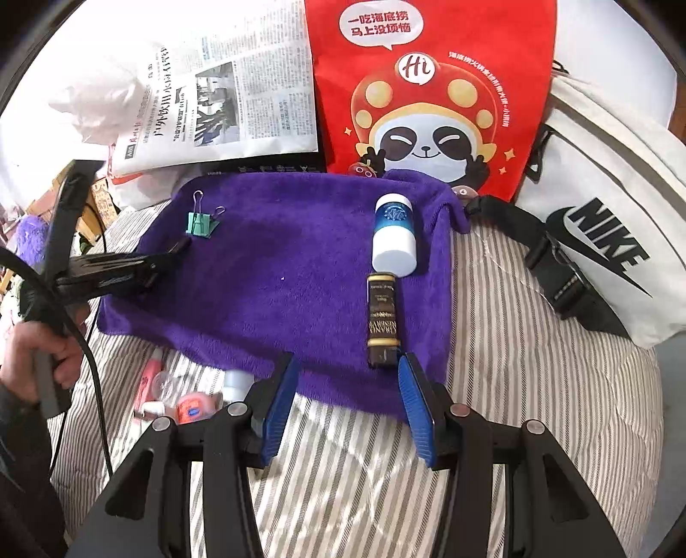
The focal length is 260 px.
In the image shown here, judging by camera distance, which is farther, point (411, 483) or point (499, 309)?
point (499, 309)

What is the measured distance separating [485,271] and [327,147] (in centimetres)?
21.3

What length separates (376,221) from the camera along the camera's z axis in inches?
8.91

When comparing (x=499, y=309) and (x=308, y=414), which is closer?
(x=308, y=414)

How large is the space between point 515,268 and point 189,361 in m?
0.319

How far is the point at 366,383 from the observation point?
174mm

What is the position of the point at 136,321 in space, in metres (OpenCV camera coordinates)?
(-0.195, 0.027, 0.186)

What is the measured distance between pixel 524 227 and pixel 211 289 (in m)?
0.328

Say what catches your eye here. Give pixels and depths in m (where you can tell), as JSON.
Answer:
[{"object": "white bottle", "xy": [395, 236], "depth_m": 0.204}, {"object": "striped quilt", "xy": [506, 326], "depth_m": 0.194}, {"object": "dark brown box", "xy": [383, 322], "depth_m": 0.190}, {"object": "white Nike bag", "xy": [609, 241]}, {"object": "purple towel", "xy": [292, 275], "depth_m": 0.232}, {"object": "red bag", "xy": [433, 99], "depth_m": 0.188}]

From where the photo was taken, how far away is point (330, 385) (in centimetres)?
14.5

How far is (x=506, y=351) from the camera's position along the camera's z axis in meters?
0.181

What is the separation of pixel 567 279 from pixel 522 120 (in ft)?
0.509

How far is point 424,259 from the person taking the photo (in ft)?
0.747

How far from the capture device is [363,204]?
10.45 inches

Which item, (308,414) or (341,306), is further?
(341,306)

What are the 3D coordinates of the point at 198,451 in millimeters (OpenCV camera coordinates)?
(-47, 50, 61)

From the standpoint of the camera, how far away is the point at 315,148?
255 millimetres

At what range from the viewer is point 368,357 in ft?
0.587
